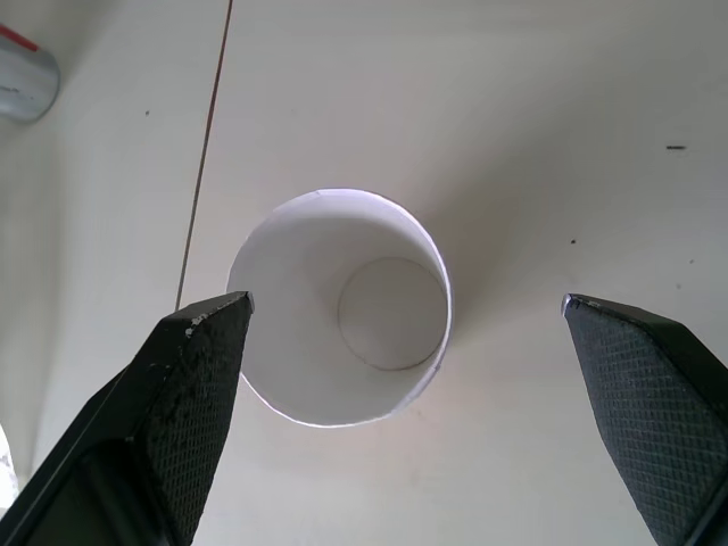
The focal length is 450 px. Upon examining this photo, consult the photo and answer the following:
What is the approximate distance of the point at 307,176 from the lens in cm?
23.4

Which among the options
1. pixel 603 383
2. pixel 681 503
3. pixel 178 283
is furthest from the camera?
pixel 178 283

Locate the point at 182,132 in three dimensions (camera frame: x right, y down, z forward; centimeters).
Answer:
(-10.6, -8.3, 26.0)

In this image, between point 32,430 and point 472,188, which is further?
point 32,430

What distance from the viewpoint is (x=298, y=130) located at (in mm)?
238

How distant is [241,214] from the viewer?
24.4 centimetres

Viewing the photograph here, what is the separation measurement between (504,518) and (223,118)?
0.244m

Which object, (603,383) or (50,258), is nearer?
(603,383)

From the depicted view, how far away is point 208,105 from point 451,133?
5.56 inches

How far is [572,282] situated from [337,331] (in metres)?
0.109

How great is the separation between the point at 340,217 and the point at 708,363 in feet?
0.360

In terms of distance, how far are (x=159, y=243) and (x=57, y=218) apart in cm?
8.3

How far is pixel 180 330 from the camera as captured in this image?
2.78 inches

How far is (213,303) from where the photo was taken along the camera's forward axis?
0.285ft

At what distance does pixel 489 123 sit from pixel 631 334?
6.21 inches

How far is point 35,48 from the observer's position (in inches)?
10.84

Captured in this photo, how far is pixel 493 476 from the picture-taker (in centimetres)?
18.8

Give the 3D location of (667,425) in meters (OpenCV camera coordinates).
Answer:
(0.046, 0.023, 0.067)

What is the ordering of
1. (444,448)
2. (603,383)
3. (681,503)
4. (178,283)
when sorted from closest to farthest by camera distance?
1. (681,503)
2. (603,383)
3. (444,448)
4. (178,283)

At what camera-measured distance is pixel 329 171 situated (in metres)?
0.230

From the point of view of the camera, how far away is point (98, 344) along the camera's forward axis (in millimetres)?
263

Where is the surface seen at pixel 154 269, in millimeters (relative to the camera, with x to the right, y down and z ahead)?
(-121, -3, 257)
